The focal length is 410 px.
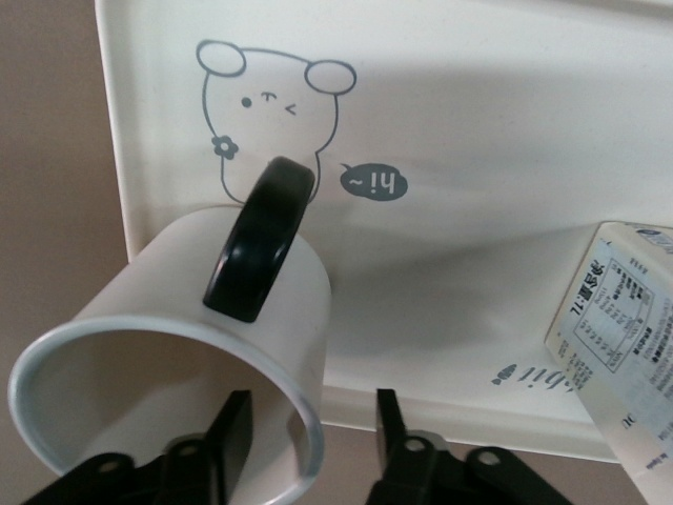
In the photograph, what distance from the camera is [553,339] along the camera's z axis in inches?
7.80

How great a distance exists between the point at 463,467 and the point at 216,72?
157 millimetres

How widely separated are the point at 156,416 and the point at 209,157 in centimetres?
11.1

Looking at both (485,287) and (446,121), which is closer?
(446,121)

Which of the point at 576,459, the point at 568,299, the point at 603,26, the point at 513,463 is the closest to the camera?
the point at 513,463

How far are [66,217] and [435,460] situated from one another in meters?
0.189

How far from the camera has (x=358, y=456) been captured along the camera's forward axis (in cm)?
26.6

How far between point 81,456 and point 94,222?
10.1 centimetres

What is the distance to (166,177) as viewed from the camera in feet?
0.576

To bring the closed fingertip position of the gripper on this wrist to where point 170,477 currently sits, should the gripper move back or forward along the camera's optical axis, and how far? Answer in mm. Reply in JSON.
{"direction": "back", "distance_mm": 63}

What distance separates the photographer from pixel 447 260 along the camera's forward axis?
18.9 cm

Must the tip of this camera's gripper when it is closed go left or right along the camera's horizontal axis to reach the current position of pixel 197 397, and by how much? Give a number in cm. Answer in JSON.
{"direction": "left", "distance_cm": 5.5}

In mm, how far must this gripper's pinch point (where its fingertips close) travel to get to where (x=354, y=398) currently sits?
76

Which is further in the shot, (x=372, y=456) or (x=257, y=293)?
(x=372, y=456)

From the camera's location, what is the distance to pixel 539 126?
158 millimetres

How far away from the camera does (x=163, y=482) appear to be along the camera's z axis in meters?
0.097

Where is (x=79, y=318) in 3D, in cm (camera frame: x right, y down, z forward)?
(-7.1, 1.7, 11.0)

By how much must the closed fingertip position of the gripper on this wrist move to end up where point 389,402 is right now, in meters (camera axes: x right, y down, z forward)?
(0.028, -0.011, -0.020)

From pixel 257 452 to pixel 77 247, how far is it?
13.1cm

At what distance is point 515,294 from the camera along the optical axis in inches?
7.69

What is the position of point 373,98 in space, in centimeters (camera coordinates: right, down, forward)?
(1.3, -6.1, 15.6)

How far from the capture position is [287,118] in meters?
0.161

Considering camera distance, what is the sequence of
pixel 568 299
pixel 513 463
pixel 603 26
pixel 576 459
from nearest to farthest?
pixel 513 463
pixel 603 26
pixel 568 299
pixel 576 459

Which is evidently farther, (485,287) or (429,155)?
(485,287)

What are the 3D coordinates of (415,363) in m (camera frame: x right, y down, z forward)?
(0.041, 0.058, 0.220)

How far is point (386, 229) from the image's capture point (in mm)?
183

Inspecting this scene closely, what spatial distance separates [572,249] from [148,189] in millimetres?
191
